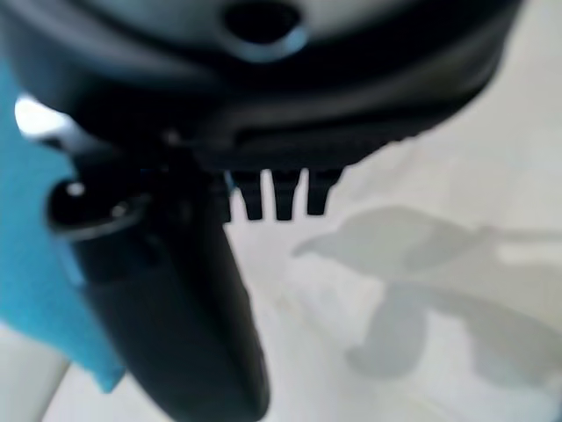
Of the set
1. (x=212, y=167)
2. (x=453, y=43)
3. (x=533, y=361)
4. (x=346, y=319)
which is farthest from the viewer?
(x=346, y=319)

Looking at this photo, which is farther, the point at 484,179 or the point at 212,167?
the point at 484,179

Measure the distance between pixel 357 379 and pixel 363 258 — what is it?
0.334 feet

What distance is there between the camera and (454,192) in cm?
19.8

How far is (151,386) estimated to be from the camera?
0.070 m

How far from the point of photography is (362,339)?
0.742 feet

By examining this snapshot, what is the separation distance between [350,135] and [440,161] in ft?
0.597

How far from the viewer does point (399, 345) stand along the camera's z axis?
0.683 feet

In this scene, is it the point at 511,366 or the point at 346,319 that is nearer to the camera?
the point at 511,366

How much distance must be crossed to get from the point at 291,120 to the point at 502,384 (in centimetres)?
22.3

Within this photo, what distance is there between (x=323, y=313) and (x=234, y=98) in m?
0.236

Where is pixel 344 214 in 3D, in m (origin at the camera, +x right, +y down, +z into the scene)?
(0.061, -0.005, 0.249)

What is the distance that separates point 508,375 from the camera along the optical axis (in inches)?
6.63

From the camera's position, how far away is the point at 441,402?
188mm

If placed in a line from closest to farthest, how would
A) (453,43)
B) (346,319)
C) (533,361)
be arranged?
1. (453,43)
2. (533,361)
3. (346,319)

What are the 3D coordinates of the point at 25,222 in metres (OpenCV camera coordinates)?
(-0.272, 0.003, 0.282)

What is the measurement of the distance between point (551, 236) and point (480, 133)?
3.22 inches

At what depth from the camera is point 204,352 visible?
67 mm

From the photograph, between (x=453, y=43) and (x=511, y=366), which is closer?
(x=453, y=43)

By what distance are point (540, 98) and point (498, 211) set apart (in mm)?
79

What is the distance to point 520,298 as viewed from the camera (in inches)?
6.66

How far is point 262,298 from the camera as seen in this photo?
30.0 cm

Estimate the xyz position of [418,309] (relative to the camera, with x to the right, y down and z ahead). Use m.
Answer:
(0.106, 0.069, 0.203)
